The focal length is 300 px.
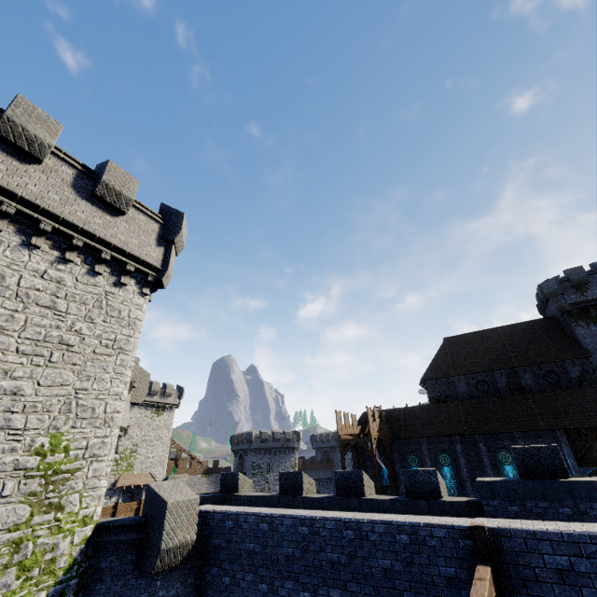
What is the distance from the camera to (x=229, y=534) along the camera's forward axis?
34.0 feet

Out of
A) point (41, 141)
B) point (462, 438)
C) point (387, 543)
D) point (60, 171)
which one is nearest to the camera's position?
point (387, 543)

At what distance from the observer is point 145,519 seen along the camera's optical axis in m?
9.74

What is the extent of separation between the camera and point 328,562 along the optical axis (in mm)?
8453

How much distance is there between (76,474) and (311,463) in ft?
216

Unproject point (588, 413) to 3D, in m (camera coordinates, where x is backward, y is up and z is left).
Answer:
(-24.80, -9.57, -24.06)

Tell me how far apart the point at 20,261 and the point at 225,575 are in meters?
12.1

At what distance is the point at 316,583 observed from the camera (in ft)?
27.6

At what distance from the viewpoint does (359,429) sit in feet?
106

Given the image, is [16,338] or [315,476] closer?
[16,338]

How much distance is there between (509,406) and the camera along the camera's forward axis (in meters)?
28.3

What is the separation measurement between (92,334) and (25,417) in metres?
3.05

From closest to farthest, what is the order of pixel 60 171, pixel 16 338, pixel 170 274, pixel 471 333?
pixel 16 338 → pixel 60 171 → pixel 170 274 → pixel 471 333

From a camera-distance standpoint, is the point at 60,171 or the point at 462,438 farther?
the point at 462,438

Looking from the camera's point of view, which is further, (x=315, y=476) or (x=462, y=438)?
(x=315, y=476)

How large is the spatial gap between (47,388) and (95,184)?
775 cm

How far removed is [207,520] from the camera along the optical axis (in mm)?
10992

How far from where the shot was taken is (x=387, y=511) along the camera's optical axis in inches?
454

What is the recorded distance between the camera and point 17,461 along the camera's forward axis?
8172mm

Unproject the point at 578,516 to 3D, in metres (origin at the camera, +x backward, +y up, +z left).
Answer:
(-8.77, -6.40, -8.23)

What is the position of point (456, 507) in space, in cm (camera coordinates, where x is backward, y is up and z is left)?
(-1052, -738, -557)

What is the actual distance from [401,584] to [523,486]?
5258 millimetres

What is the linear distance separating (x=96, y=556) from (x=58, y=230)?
10.6 metres
